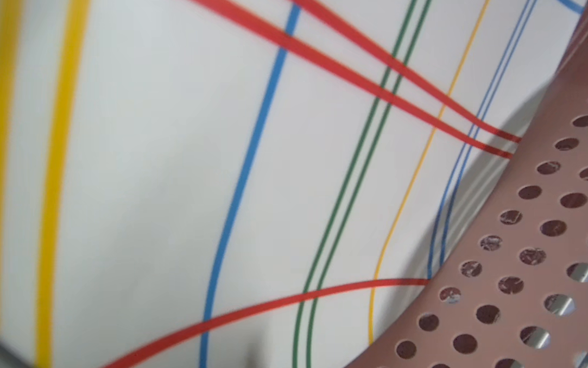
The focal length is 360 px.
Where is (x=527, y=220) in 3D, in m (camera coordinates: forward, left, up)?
(0.177, -0.090, -0.014)

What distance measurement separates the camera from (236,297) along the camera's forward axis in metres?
0.088

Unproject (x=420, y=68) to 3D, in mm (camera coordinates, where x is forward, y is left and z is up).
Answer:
(111, -33, 30)

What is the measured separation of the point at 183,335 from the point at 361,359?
4.18 inches

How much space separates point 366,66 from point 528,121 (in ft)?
0.395

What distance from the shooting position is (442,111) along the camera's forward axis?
132 mm

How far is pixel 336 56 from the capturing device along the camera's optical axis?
3.29 inches

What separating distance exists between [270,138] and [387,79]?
4.0 centimetres

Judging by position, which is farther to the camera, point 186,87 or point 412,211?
point 412,211

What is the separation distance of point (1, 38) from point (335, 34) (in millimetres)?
62

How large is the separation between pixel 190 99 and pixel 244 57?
13 mm

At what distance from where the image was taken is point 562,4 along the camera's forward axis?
15.6 centimetres

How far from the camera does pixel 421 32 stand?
104mm

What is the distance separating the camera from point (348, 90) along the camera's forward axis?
9.2cm

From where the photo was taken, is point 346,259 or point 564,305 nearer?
point 346,259

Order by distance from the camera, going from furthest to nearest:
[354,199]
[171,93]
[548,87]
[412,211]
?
[548,87], [412,211], [354,199], [171,93]

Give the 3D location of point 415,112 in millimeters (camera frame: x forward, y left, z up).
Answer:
(120, -34, 20)

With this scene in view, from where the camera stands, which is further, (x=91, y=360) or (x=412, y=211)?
(x=412, y=211)

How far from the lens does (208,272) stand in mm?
79

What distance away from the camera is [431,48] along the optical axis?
0.111 metres

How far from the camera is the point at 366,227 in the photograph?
0.126 meters

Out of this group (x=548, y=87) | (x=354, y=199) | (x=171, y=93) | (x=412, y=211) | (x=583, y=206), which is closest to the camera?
(x=171, y=93)

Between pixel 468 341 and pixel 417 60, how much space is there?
0.106 meters
